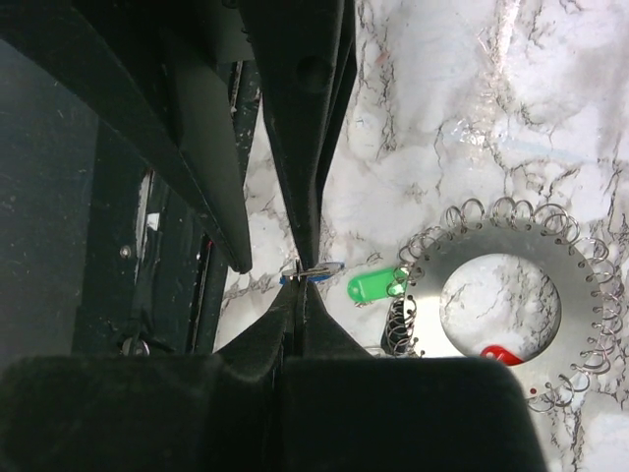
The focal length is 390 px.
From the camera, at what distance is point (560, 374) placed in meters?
0.28

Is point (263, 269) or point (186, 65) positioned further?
point (263, 269)

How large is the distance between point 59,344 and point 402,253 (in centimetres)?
36.4

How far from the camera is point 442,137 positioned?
0.29 metres

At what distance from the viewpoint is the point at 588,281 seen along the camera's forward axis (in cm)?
27.4

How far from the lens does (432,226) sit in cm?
29.9

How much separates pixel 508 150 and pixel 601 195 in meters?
0.07

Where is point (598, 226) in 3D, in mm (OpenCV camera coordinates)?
(201, -8, 273)

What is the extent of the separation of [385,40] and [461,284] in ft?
0.64

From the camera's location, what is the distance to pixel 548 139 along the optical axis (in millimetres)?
273

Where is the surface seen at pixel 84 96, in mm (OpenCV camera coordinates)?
(-53, -32, 87)

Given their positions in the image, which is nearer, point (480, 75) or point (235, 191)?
point (235, 191)

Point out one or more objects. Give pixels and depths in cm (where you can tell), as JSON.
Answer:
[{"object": "red key", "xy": [501, 354]}, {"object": "blue key", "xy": [329, 266]}, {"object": "green key", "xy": [373, 286], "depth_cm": 31.2}]

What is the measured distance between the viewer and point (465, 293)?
0.30 metres

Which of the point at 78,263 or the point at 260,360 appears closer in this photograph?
the point at 260,360

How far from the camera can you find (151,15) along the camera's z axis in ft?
0.30

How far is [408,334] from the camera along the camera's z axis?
307 mm

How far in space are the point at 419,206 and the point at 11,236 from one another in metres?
0.41
